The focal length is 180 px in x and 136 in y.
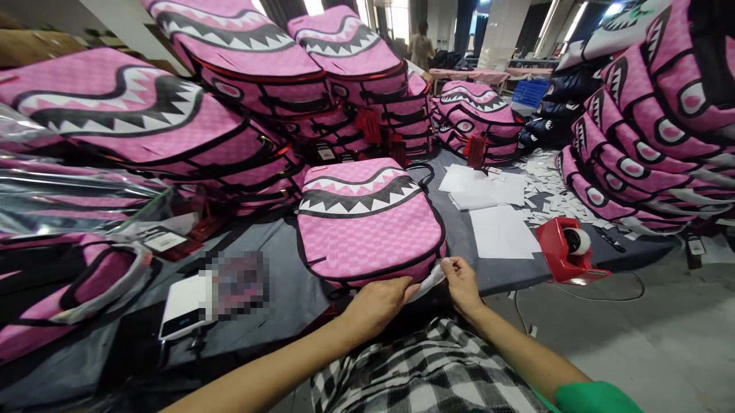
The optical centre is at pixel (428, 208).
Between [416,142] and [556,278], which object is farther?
[416,142]

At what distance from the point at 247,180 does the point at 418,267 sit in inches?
23.47

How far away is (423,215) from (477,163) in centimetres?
54.1

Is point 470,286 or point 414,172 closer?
point 470,286

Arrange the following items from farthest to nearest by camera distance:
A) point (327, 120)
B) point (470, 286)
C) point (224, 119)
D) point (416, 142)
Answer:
point (416, 142), point (327, 120), point (224, 119), point (470, 286)

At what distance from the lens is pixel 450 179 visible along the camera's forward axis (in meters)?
0.75

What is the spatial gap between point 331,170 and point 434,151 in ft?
1.93

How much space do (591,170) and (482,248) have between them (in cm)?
57.7

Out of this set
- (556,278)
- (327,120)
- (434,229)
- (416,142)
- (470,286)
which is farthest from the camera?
(416,142)

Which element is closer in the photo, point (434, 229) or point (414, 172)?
point (434, 229)

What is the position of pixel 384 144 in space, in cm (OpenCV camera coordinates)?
(-20.3, -39.3, 84.0)

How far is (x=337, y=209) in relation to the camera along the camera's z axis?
16.74 inches

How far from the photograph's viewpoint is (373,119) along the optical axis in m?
0.73

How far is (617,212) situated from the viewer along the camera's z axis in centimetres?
56.3

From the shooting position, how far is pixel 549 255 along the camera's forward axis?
0.48 meters

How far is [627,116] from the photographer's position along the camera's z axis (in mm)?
494

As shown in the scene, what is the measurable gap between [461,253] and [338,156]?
0.74 meters

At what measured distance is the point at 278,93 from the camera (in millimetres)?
512

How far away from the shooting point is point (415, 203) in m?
0.45

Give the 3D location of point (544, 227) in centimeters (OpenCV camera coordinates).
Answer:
(35.7, 8.0, 55.1)

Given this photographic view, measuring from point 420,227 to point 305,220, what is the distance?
252mm

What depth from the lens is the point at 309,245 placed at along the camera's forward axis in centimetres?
36.5

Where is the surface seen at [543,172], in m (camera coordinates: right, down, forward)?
(0.521, -0.212, 0.812)
